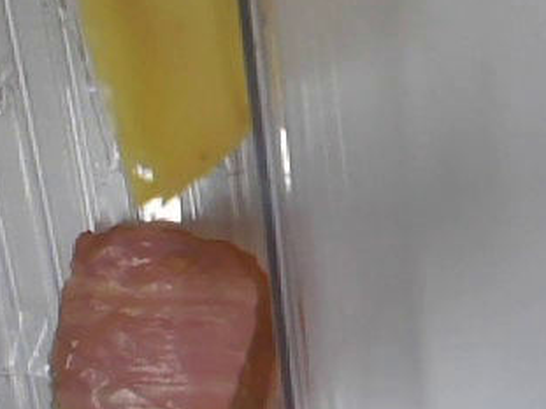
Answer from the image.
The distance between the lens and point x=118, y=374 is 0.180 m.
The camera is separated from point x=387, y=83 by 0.171 m.
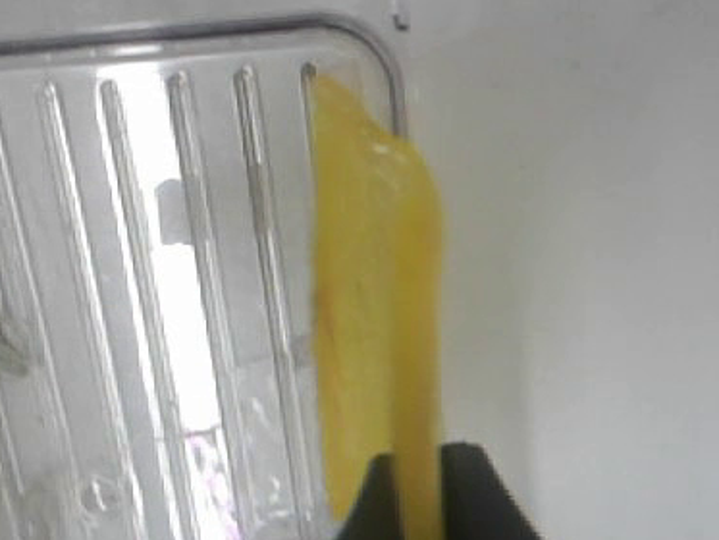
The distance between the lens and point x=313, y=215 is 0.177 m.
The camera is separated from point x=241, y=425 by 0.190 m.
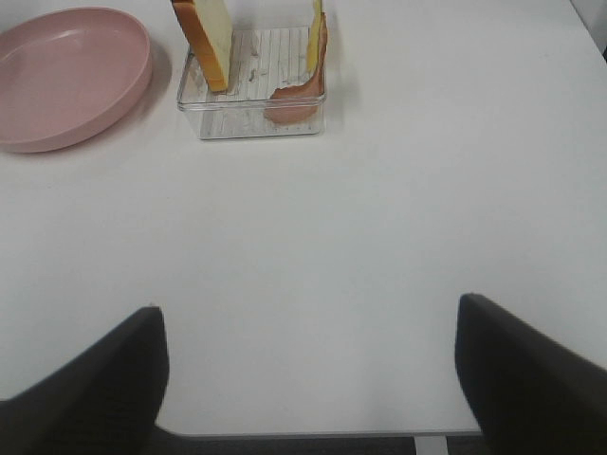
The distance between the lens and point x=460, y=293 is 0.346 m.
The camera is separated from point x=594, y=90 by 0.453 m.
